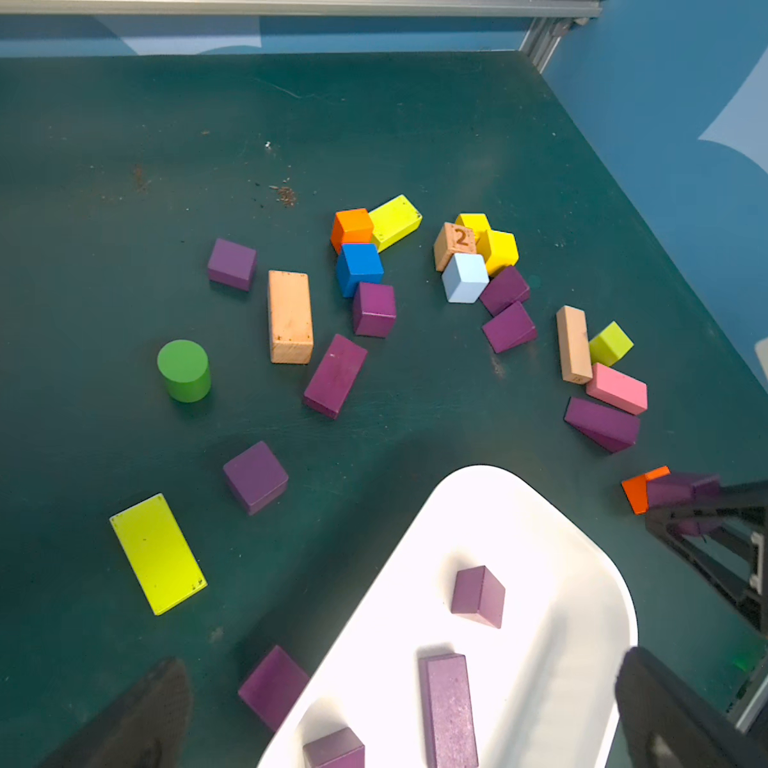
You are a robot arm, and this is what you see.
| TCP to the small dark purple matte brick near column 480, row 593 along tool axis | 14.4cm |
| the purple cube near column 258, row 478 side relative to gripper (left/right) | Left |
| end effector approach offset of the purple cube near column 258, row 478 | 15.8cm |
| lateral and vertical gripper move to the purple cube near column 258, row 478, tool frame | Left 8.8cm / down 6.4cm |
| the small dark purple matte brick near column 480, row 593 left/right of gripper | Right |
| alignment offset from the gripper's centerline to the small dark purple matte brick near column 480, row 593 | Right 5.3cm / down 14.2cm |
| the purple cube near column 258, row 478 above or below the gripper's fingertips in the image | Above |
